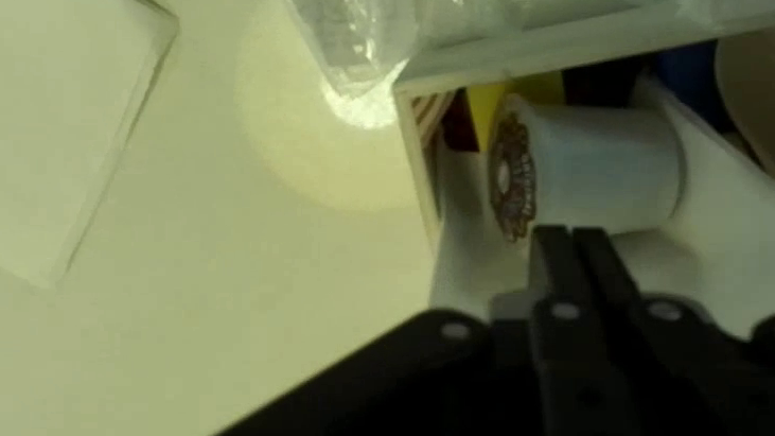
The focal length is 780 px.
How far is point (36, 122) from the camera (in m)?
0.29
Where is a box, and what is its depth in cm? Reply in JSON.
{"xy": [540, 52], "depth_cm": 20.7}
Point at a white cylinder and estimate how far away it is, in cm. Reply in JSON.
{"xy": [582, 160], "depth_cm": 19.8}
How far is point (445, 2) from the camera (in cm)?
25.3
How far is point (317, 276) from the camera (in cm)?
30.1
